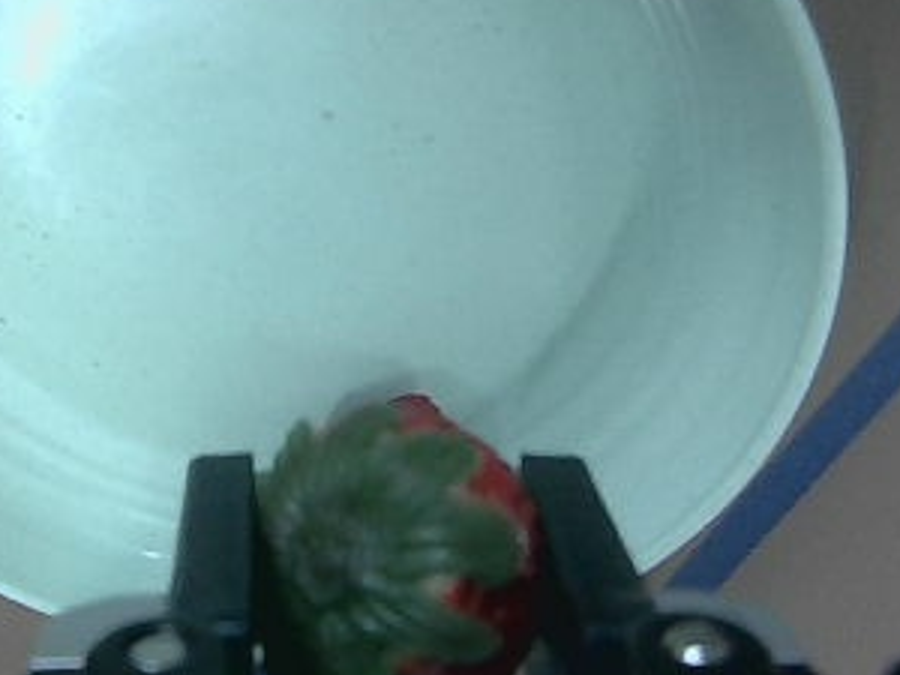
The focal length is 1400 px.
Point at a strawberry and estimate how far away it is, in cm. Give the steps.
Location: (397, 523)
Endpoints: (270, 565), (534, 554)
Apparent size = √((534 − 270)² + (565 − 554)²) = 264 px
Physical size ≈ 2.5 cm
Depth = focal length × physical size / apparent size = 1400 × 2.5 / 264 = 13.3 cm
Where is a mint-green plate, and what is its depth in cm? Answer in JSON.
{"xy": [196, 31], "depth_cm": 23.3}
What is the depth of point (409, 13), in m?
0.225
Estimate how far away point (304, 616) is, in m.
0.129
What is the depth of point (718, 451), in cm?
24.3
